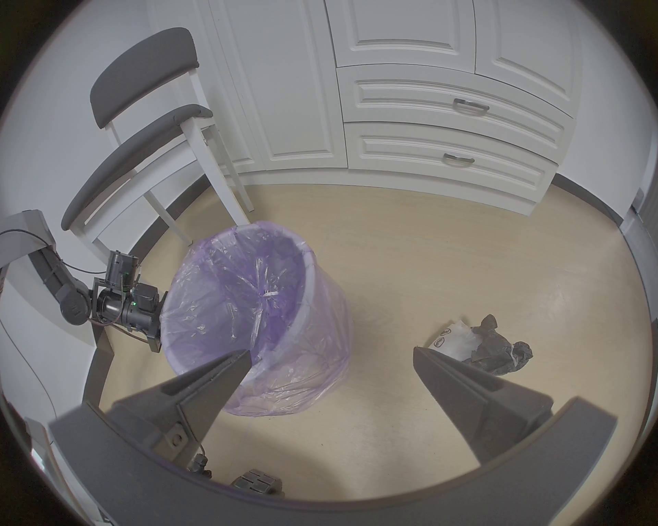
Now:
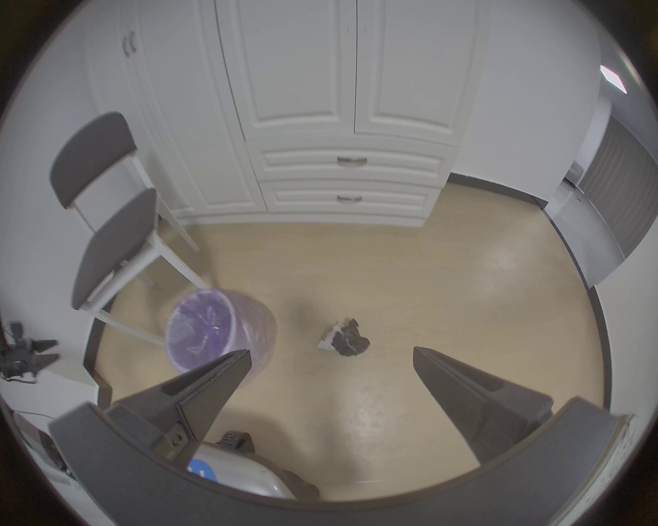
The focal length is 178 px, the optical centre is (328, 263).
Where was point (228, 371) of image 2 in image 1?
on the gripper
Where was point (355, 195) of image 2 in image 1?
[467, 155]
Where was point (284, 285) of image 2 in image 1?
[370, 258]
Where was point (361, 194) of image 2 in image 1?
[473, 155]
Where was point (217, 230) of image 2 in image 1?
[277, 190]
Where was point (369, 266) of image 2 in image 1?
[484, 249]
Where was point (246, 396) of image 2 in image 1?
[287, 419]
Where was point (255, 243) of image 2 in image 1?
[327, 205]
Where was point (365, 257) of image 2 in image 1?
[477, 237]
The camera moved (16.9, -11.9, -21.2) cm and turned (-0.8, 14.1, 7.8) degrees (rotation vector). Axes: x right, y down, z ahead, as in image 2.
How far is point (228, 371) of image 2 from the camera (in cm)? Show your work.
Match in image 1: it moves with the camera, so can't triangulate
Estimated depth ≈ 6.6 cm
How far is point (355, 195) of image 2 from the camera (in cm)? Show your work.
Match in image 1: (467, 155)
Lens distortion: too large to triangulate
Estimated depth ≈ 73.7 cm
